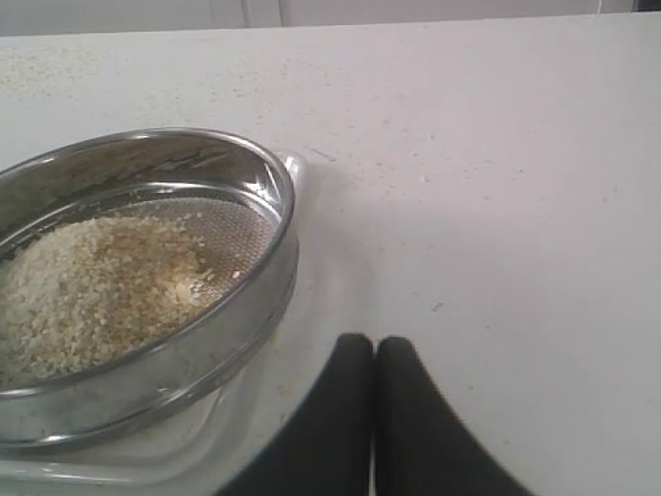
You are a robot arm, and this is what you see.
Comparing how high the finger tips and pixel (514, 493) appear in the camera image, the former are higher.
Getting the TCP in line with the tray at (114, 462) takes 117 mm to the left and 142 mm down.
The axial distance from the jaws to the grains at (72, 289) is 228 mm.
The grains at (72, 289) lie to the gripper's left.
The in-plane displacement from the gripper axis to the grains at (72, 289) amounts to 166 mm to the left and 99 mm down.
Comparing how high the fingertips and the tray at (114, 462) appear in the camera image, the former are higher.
